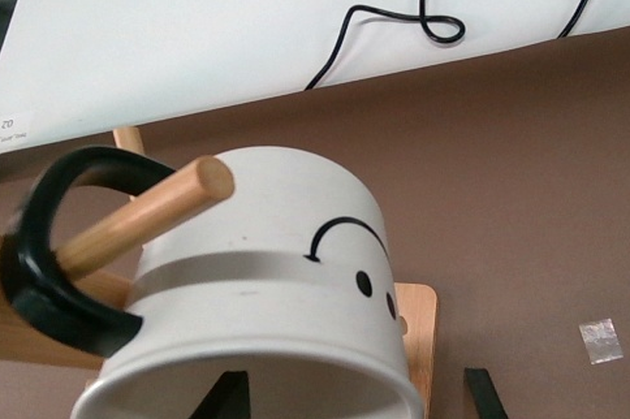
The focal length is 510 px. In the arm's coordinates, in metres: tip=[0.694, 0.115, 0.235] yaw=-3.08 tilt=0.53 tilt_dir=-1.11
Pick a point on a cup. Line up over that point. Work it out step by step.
Cup: at (272, 286)
Spot straight below the gripper: (365, 392)
Error right in the picture: about -0.008 m
Error up in the picture: about 0.025 m
Picture right, in the arm's axes = (cos(yaw), sin(yaw)) = (cos(-3.08), sin(-3.08)) = (-0.998, -0.062)
Picture up, in the arm's axes = (-sin(yaw), cos(yaw)) = (0.062, -0.998)
Move = error right * picture right + error up * picture up = -0.008 * (-0.998, -0.062) + 0.025 * (0.062, -0.998) = (0.010, -0.024) m
Target = tip + move = (0.694, 0.115) + (0.010, -0.024) = (0.704, 0.091) m
Distance to move = sqrt(0.010^2 + (-0.024)^2) = 0.026 m
Lined up before moving (within 0.02 m)? 0.026 >= 0.02, so no
